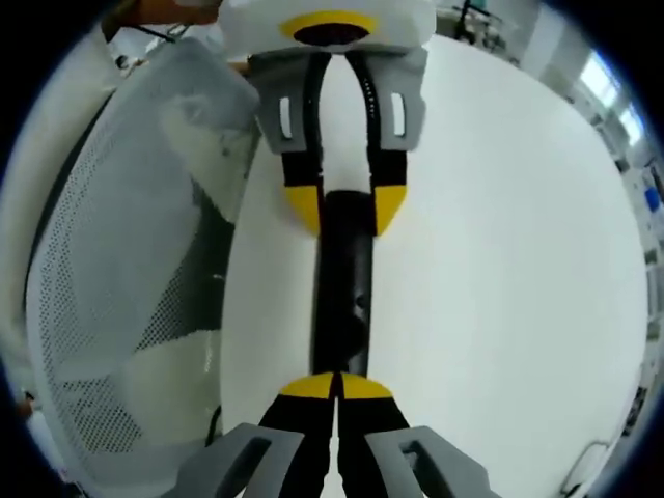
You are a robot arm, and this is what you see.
Query: Determine whether point <457, 245> is located at a distance greater than 39 centimetres from the camera. Return a boolean.
Result: false
Query: Let me check the distance from point <480, 106> to point <316, 271>.
Result: 33 centimetres
Query: How far apart are point <457, 245> and point <467, 387> in real space, point to point?
Result: 12 centimetres
Query: Work out which of point <480, 106> and point <468, 350> is closer to the camera.
Result: point <468, 350>
Query: From where the camera is, is point <465, 190> the more distant one compared to point <310, 132>? Return a boolean.
Result: true
Query: please estimate depth for point <316, 271>
Result: 16 centimetres
Query: dist point <468, 350> to point <310, 132>?
Result: 19 centimetres
Query: What is the distance between the camera and point <467, 387>?
Result: 14 centimetres
